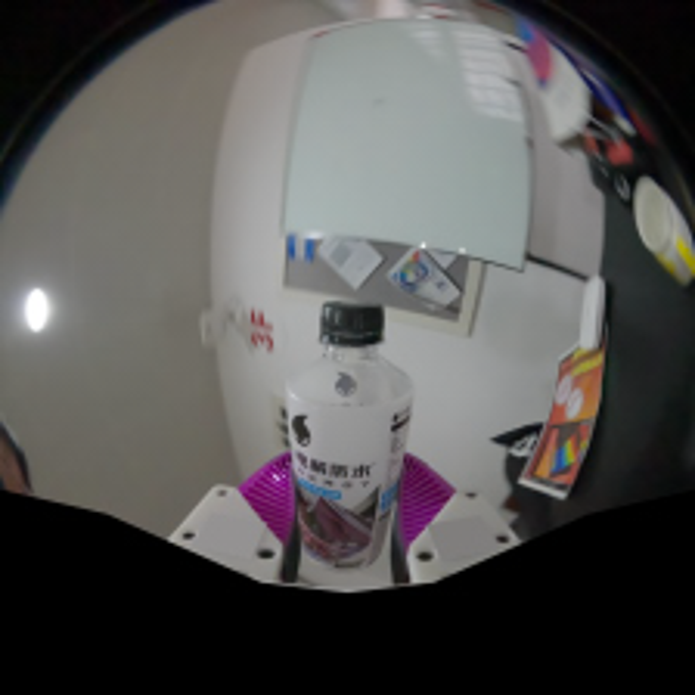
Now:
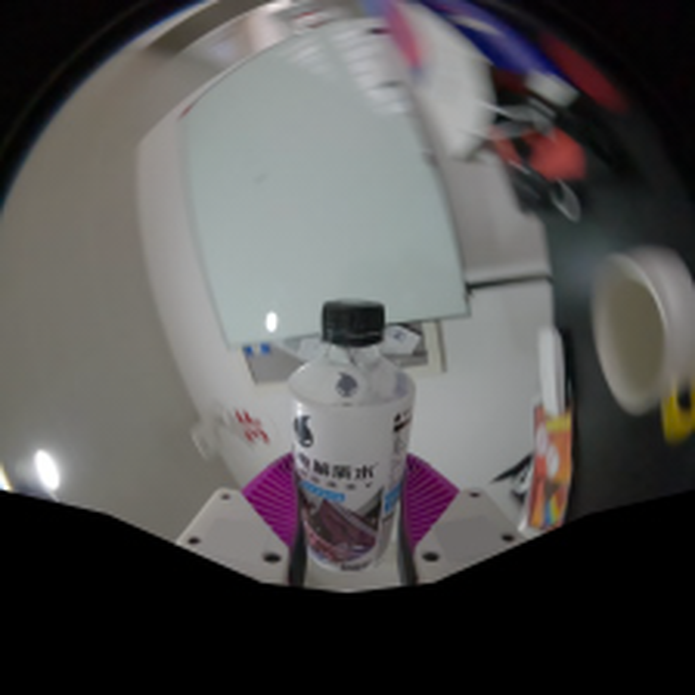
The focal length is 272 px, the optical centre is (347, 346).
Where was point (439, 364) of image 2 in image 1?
[467, 327]
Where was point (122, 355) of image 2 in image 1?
[162, 221]
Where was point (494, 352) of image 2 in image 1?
[519, 337]
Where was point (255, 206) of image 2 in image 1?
[364, 119]
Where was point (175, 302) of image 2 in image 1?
[234, 189]
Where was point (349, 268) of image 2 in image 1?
[433, 193]
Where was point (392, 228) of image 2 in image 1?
[481, 176]
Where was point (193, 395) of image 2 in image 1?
[215, 283]
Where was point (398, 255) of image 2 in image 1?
[479, 199]
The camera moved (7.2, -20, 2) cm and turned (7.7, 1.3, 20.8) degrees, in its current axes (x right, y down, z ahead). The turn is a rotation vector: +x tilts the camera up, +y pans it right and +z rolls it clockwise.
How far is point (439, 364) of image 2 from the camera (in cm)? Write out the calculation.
Same point in image 1: (467, 327)
Lens distortion: too large to triangulate
Depth ≈ 116.8 cm
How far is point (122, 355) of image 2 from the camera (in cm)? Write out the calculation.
Same point in image 1: (162, 221)
Lens distortion: too large to triangulate
Depth ≈ 125.7 cm
